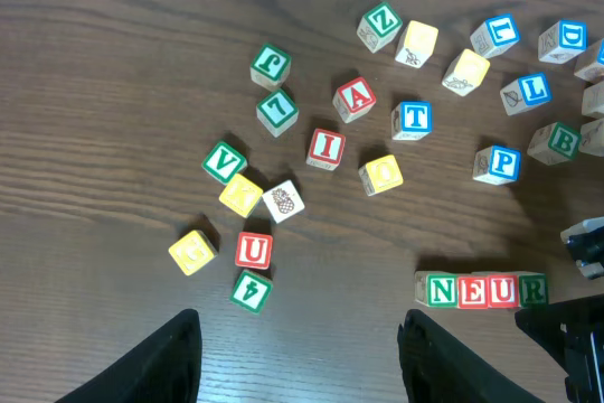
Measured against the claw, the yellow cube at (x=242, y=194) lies left.
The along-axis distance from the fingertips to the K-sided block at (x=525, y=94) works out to 304 mm.
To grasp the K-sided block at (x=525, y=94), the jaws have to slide right.
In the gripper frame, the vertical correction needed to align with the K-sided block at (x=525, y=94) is 9 mm up.
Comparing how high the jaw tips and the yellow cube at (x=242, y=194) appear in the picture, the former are lower.
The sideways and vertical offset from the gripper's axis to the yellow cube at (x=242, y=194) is 51 mm left and 68 mm down.
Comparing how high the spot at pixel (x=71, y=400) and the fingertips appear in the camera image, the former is lower.
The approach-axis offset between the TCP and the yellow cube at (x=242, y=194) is 230 mm.
